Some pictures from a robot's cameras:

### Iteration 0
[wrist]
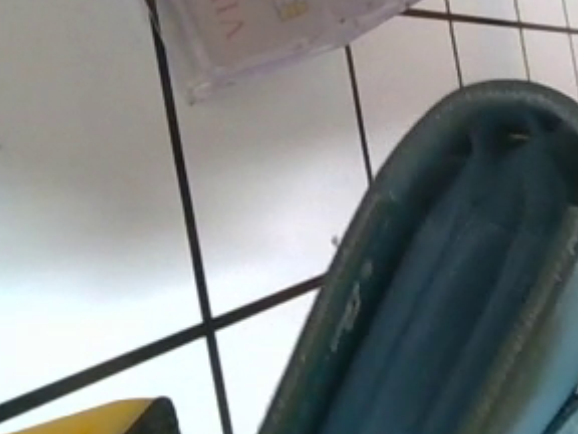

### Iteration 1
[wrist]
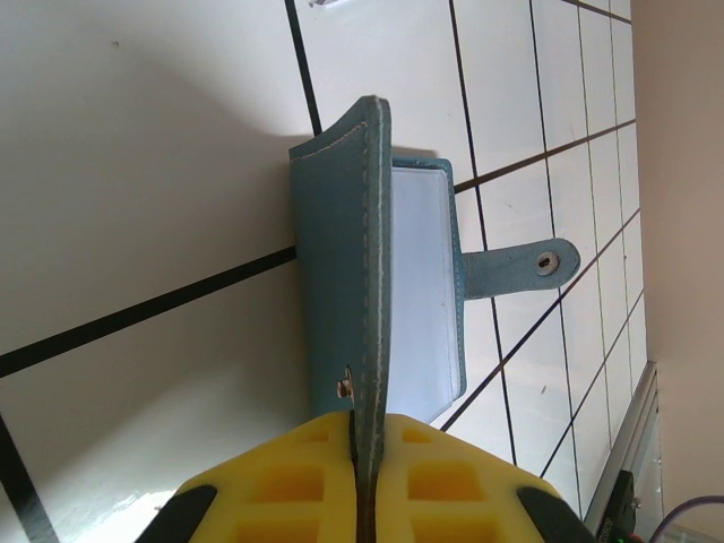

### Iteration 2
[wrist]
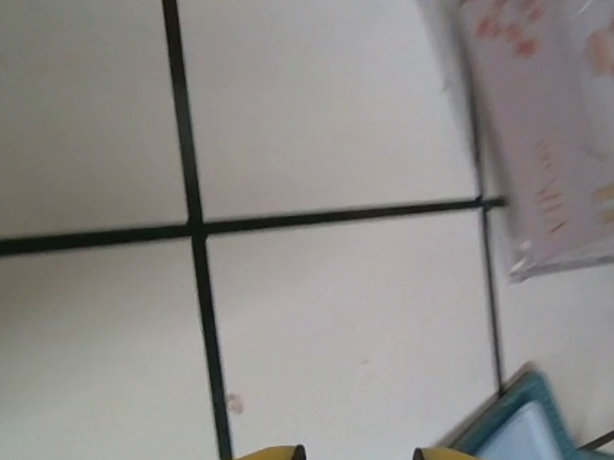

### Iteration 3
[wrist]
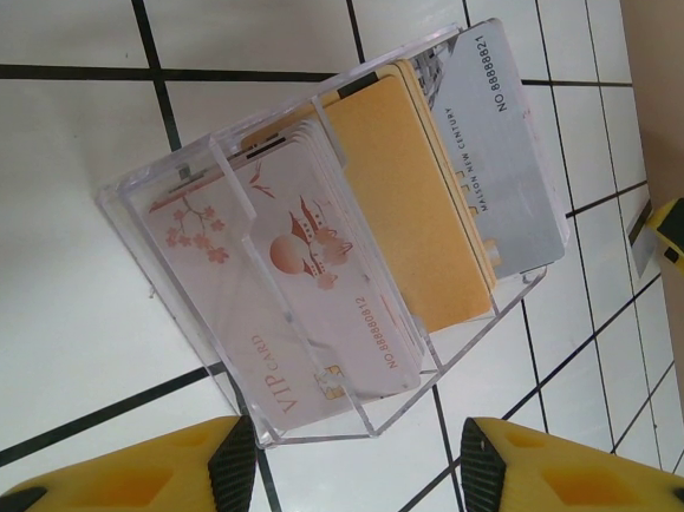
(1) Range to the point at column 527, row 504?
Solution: 5.9 centimetres
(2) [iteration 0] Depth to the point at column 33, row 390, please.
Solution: 19.2 centimetres
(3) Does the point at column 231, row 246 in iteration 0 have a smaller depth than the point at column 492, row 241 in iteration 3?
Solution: nope
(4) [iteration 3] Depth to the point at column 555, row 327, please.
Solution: 32.7 centimetres
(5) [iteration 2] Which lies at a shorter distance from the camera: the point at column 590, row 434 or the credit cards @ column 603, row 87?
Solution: the credit cards @ column 603, row 87
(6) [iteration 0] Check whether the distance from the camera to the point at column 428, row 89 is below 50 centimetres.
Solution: yep
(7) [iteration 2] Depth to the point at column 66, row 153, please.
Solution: 12.8 centimetres
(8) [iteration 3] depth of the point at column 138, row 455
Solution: 7.2 centimetres
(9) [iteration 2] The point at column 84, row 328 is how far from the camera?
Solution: 12.7 centimetres
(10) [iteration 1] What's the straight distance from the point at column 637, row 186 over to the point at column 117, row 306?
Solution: 56.6 centimetres
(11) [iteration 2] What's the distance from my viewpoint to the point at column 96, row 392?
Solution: 12.7 centimetres
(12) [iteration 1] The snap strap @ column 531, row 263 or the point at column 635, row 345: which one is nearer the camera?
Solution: the snap strap @ column 531, row 263
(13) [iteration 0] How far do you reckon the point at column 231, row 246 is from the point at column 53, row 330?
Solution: 6.5 centimetres
